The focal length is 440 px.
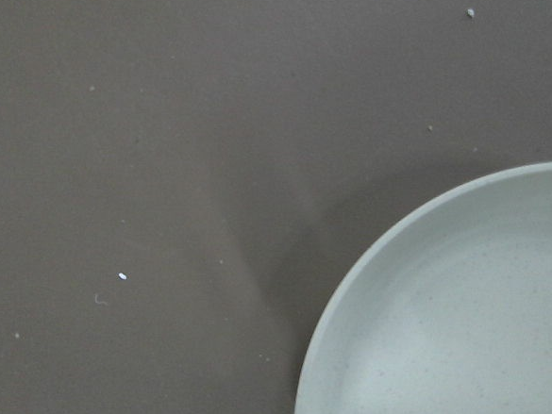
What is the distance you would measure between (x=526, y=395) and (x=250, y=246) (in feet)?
0.393

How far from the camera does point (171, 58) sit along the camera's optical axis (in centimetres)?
17.6

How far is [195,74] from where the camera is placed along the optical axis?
177 mm

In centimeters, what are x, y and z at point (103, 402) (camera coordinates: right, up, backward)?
(-6.6, -7.5, -16.6)

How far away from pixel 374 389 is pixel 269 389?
0.040m

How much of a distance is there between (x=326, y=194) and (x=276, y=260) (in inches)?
1.31

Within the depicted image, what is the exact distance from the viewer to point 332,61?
181 mm

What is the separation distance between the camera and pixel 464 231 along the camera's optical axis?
0.551ft

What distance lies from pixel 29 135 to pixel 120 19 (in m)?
0.058

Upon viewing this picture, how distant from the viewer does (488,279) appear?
170 mm

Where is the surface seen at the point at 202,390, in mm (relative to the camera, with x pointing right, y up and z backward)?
(-29, -72, -169)

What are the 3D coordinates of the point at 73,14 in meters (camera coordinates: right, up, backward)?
(-0.081, 0.077, -0.174)

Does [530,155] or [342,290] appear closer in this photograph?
[342,290]

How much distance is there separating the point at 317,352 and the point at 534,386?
0.084 m

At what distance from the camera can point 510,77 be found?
0.187 meters

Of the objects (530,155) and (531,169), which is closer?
(531,169)

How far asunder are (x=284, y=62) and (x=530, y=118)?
106 millimetres

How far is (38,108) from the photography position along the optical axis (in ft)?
0.561

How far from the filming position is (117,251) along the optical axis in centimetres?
17.0

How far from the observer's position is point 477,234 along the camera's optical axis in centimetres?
16.9
